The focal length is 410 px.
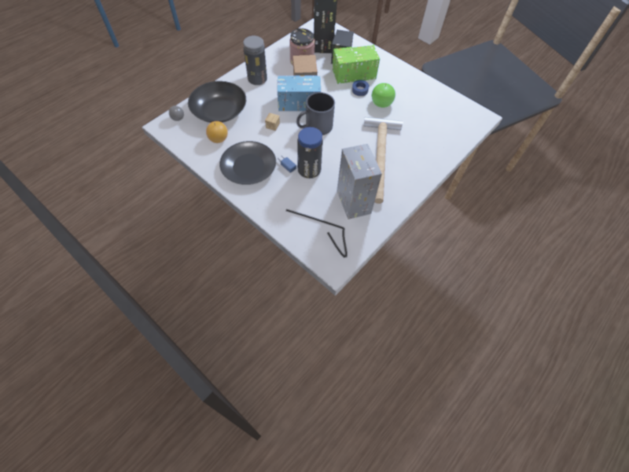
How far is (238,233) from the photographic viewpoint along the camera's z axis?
1.828 m

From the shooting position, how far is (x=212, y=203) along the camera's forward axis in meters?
1.904

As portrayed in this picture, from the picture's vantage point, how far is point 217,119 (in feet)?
3.930

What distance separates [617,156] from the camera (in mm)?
2113

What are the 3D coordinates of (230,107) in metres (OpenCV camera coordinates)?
(-0.249, -0.383, 1.223)

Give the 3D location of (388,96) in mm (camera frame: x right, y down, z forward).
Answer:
(216, -405, 1193)

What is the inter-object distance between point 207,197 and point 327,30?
0.950 meters

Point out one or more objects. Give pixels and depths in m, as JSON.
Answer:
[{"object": "jar", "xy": [255, 60], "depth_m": 1.194}, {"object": "plug", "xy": [288, 164], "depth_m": 1.101}, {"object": "mug", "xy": [318, 118], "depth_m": 1.124}]

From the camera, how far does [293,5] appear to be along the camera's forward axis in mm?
2524

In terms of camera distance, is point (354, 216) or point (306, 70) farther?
point (306, 70)

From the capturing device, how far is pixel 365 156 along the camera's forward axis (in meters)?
0.933

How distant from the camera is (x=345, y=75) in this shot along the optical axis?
4.170ft

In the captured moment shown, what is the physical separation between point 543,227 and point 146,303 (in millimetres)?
1771

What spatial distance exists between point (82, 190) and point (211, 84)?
106.8cm

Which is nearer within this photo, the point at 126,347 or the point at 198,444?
the point at 198,444

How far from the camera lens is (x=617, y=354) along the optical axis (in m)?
1.601

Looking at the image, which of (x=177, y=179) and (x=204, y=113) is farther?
(x=177, y=179)

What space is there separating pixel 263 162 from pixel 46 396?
1.180 m
